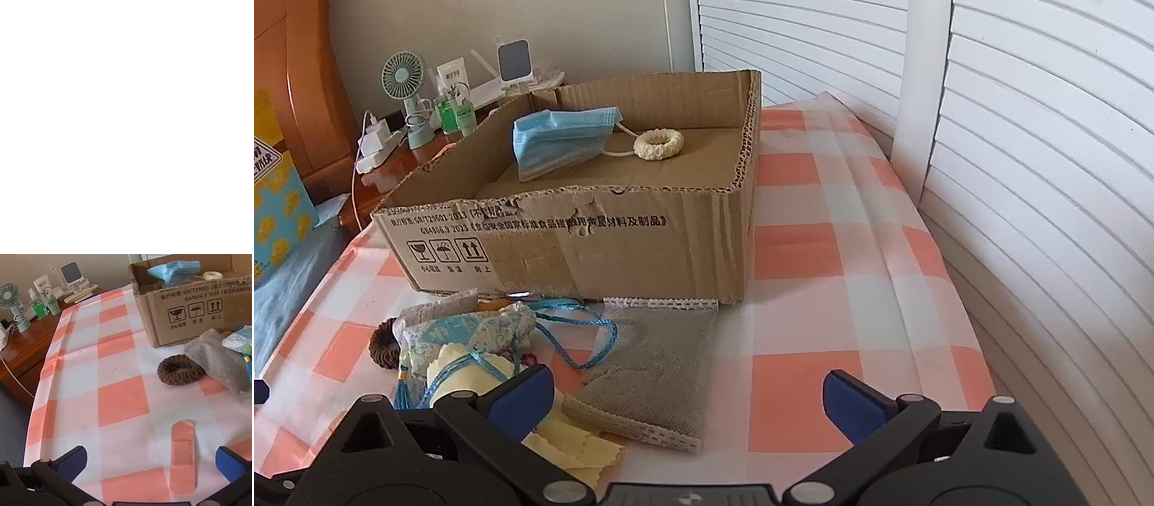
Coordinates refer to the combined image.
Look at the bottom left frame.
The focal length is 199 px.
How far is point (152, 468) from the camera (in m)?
0.159
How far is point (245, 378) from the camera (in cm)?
17.8
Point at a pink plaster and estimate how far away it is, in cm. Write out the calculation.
Position in the image: (183, 459)
Edges: (170, 458), (194, 458)
Apparent size = 194 − 170 = 24 px
Actual size ≈ 2.0 cm
Distance from the camera = focal length × actual size / apparent size = 199 × 2.0 / 24 = 16.6 cm
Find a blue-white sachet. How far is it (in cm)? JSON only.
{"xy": [247, 343], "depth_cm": 16.7}
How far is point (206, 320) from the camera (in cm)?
22.6
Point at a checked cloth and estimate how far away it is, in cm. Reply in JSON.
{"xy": [121, 393], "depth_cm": 22.1}
